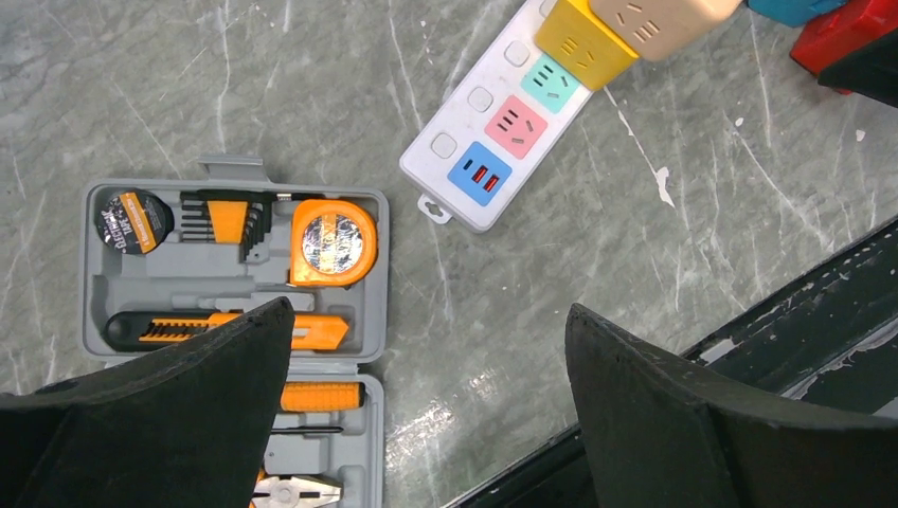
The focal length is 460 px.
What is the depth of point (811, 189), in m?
0.371
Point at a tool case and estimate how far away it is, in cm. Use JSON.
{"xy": [173, 279], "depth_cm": 31.5}
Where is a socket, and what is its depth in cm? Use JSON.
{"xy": [516, 127], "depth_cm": 31.9}
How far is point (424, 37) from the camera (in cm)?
34.5
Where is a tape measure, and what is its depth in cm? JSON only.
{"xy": [335, 232], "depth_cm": 31.0}
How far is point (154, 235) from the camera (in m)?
0.308
